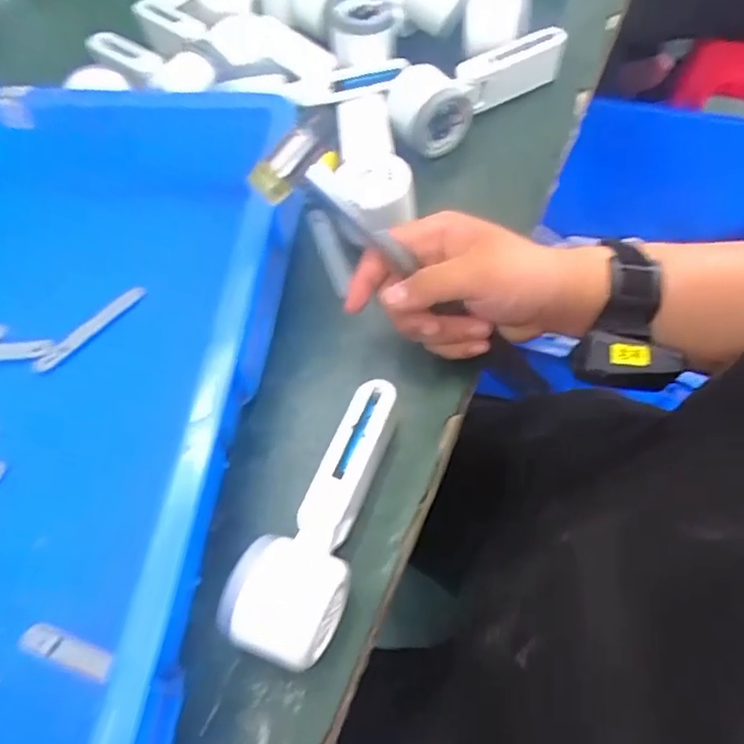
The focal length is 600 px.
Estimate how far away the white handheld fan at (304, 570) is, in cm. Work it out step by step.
Edges: (392, 383), (256, 655)
Actual span ≈ 18.5 cm
Span in the image = √((392 − 256)² + (655 − 383)²) = 304 px
Depth = focal length × actual span ÷ span in the image = 600 × 18.5 ÷ 304 = 36.5 cm
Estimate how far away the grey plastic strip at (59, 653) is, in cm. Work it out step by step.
Edges: (23, 632), (110, 669)
Actual span ≈ 5.6 cm
Span in the image = √((110 − 23)² + (669 − 632)²) = 95 px
Depth = focal length × actual span ÷ span in the image = 600 × 5.6 ÷ 95 = 35.4 cm
